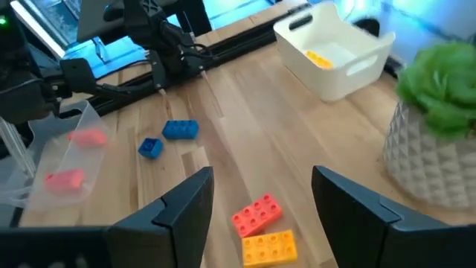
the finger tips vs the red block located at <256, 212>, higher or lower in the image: higher
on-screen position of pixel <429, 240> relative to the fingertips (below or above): below
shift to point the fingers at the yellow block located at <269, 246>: right: 0.02 m / down: 0.17 m
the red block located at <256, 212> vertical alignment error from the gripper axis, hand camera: down: 0.15 m
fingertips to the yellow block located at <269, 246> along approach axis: 0.13 m
